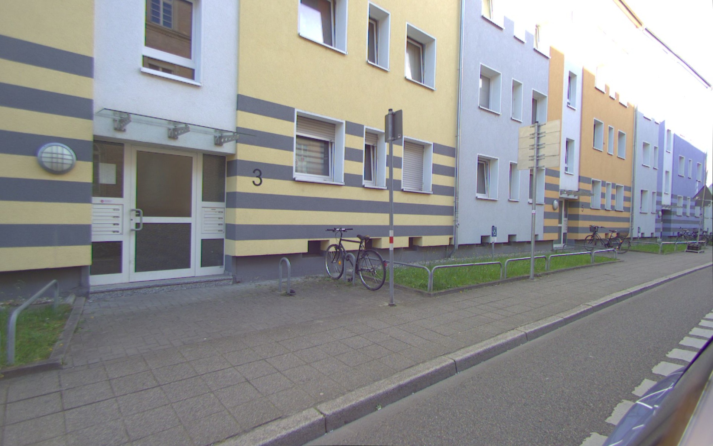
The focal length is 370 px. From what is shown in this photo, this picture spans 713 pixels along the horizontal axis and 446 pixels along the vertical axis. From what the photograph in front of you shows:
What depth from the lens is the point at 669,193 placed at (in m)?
24.5

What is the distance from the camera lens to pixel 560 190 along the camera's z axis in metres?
15.2

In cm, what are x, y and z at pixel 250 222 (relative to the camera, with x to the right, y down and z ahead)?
(-184, 7, 671)

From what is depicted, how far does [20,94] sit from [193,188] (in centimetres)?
243

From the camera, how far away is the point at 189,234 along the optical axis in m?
6.41

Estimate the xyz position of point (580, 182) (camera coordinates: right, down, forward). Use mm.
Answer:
(10251, -1559, 16544)

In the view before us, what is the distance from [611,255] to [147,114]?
572 inches

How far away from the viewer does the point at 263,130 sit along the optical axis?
22.3 feet

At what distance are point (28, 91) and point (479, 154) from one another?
1104cm

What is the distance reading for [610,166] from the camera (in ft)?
60.9

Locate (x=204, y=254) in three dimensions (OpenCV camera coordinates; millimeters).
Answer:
(-2634, 612, 6581)

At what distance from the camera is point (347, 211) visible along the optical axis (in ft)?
27.0

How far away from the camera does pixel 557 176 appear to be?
15.0 meters

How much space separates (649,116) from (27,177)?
2835 cm

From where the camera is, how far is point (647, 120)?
21.7m

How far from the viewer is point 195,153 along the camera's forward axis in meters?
6.46

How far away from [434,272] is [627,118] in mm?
18906

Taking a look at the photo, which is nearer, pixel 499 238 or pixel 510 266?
pixel 510 266

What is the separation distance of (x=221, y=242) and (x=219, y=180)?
3.61ft

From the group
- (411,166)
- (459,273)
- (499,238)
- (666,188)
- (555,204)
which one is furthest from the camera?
(666,188)

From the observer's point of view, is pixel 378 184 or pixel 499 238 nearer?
pixel 378 184

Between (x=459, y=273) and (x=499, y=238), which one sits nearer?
(x=459, y=273)

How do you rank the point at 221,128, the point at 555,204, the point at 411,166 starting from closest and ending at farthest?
the point at 221,128, the point at 411,166, the point at 555,204
